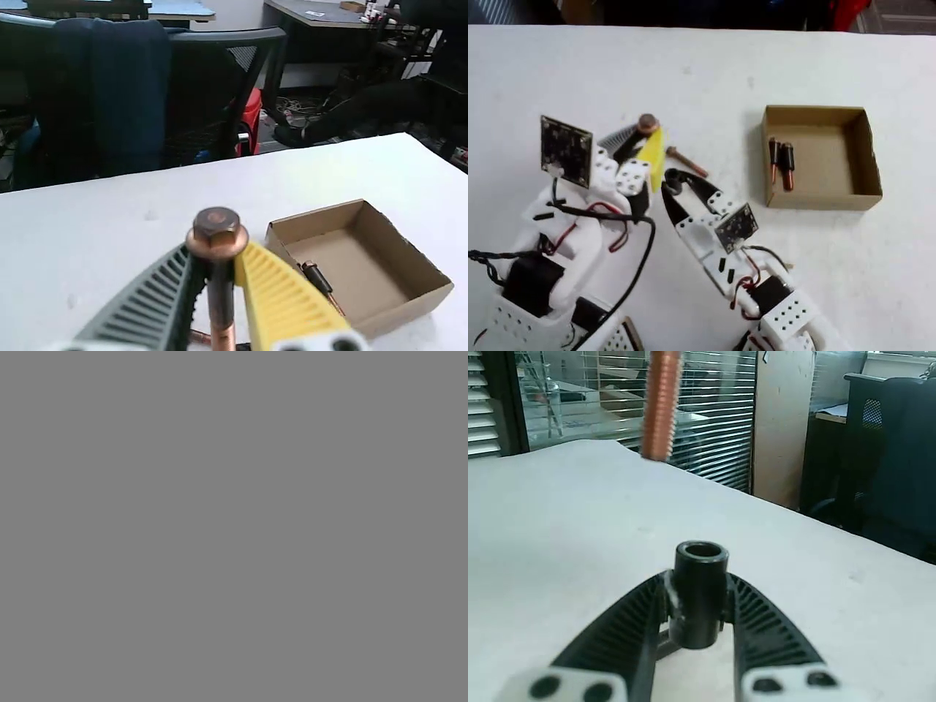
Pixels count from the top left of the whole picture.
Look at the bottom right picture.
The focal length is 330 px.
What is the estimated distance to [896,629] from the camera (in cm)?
29.5

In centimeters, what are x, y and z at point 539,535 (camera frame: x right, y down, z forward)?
(-18.7, 1.0, 36.6)

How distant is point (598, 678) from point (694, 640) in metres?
0.06

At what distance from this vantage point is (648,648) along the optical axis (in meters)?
0.10

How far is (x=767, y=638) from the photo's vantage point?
0.09 m

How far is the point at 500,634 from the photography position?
247mm

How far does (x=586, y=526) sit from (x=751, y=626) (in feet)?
1.10

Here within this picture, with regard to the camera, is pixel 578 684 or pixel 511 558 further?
pixel 511 558

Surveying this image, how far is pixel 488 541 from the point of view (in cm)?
34.7

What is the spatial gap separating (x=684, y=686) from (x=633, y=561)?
0.486ft

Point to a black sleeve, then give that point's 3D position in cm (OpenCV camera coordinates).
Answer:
[701, 592], at (-0.3, 2.4, 11.9)

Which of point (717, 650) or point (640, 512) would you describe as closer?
point (717, 650)

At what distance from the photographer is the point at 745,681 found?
7.6 cm

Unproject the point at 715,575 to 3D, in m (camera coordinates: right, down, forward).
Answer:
(0.003, 0.018, 0.119)

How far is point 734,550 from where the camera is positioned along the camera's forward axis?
1.235 feet

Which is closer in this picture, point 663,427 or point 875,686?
point 663,427

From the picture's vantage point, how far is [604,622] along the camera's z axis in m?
0.10

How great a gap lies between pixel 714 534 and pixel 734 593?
0.28 m
